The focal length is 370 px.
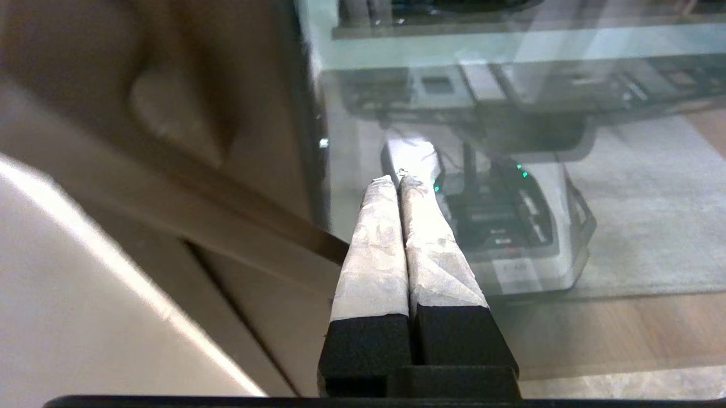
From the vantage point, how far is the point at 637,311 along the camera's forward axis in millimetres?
1177

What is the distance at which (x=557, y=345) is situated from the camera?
1.139 metres

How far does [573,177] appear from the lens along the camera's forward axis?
1510 mm

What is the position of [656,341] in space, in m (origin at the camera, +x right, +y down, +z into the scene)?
(0.900, 0.411, 1.119)

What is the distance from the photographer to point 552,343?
3.756ft

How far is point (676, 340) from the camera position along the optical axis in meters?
1.118

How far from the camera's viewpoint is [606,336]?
1.150 meters

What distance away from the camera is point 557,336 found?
1.154m

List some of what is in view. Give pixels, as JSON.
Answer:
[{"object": "glass", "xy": [624, 187]}, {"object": "wooden bar handle", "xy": [244, 209]}]

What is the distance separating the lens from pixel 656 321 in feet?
3.791
